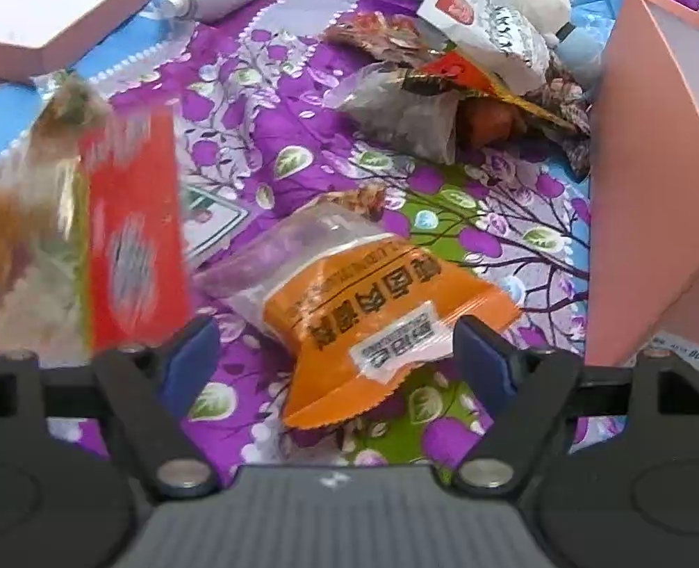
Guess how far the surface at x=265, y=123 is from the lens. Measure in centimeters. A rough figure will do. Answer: 28 centimetres
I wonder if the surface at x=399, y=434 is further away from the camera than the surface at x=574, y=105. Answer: no
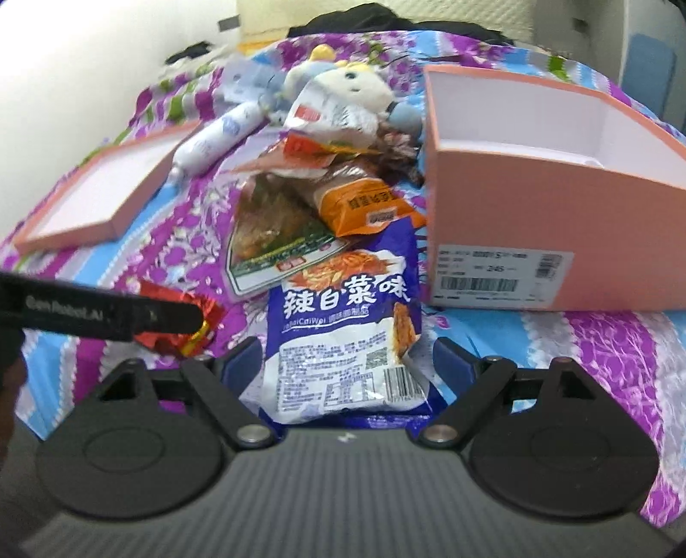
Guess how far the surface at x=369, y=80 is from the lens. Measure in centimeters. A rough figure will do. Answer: 38 centimetres
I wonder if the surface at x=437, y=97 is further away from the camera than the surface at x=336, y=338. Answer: yes
